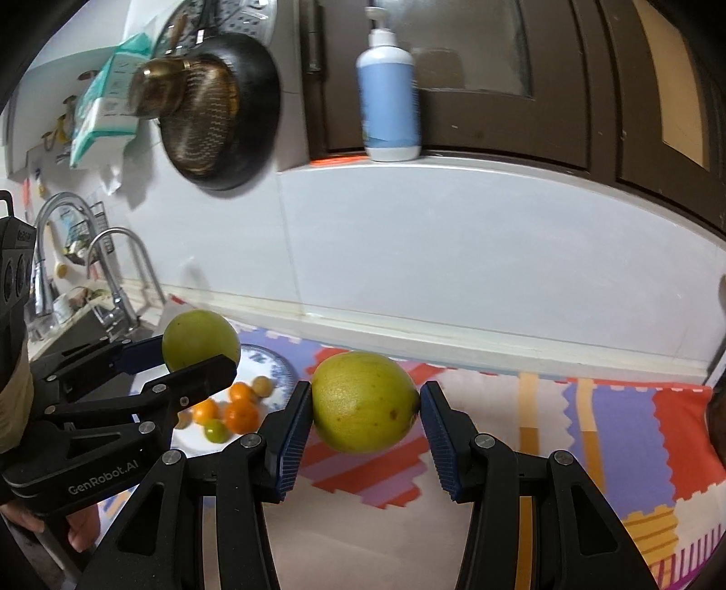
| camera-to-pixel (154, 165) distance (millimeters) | 339 |
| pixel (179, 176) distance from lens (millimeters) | 337 |
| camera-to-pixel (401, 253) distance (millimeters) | 302 |
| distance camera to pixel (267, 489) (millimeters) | 63 |
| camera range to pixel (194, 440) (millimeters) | 263 |
